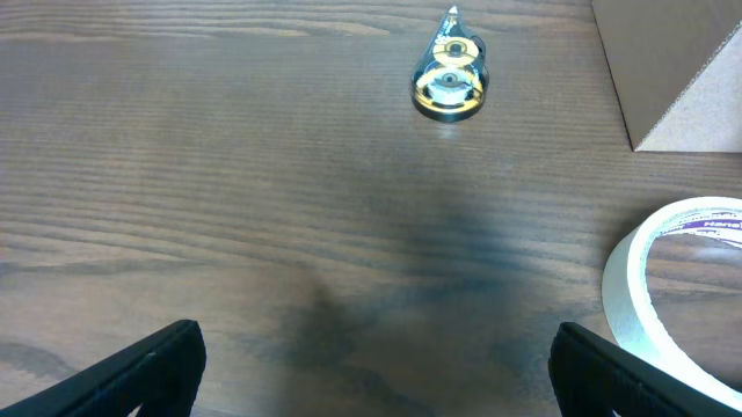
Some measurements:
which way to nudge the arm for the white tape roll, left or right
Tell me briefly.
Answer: Right.
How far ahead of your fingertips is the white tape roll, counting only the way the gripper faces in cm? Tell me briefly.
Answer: Roughly 7.8cm ahead of the tips.
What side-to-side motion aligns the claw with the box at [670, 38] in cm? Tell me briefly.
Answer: 13.7cm to the right or so.
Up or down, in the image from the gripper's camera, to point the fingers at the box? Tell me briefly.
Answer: Up from the camera's view.
